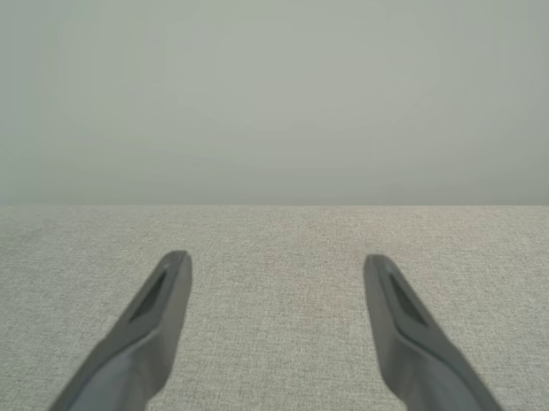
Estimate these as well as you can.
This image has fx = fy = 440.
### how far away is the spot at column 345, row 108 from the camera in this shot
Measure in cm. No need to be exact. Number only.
60

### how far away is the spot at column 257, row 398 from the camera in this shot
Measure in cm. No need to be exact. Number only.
25

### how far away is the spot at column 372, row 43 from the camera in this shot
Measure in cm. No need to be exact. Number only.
55

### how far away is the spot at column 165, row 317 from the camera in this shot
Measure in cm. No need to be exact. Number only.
9

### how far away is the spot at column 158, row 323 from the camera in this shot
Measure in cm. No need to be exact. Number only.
8

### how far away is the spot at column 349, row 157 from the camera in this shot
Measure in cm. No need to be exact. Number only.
63

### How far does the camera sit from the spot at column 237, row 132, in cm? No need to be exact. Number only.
65

